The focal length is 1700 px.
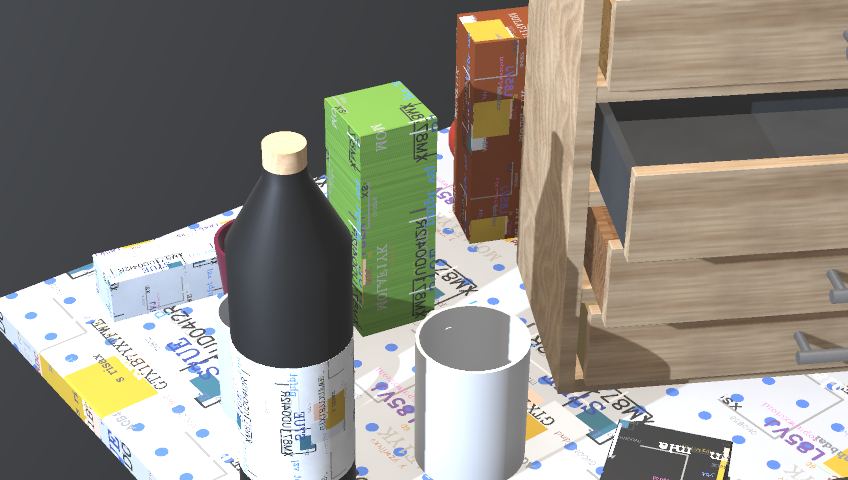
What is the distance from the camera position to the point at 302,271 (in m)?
1.137

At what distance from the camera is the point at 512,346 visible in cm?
131.7

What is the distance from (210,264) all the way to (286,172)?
15.31 inches

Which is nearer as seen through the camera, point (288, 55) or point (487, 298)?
point (487, 298)

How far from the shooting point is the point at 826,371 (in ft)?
4.692

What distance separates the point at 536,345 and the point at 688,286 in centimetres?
20.5

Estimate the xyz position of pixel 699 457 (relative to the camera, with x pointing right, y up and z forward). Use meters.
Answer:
(0.167, -0.132, 1.028)

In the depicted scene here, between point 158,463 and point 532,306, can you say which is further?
point 532,306

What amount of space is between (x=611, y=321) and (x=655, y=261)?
0.061m

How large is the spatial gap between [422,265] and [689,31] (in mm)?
350

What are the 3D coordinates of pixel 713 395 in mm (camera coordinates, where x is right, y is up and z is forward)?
(239, -129, 1404)

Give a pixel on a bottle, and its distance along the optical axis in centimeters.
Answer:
[291,324], 115.8 centimeters

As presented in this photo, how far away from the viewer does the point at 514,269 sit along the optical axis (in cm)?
155.3

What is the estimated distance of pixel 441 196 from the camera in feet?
5.430

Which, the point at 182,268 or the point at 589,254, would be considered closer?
the point at 589,254

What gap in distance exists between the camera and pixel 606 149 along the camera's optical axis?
126.6 centimetres

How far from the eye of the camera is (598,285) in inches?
52.16

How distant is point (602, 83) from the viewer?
4.101 feet
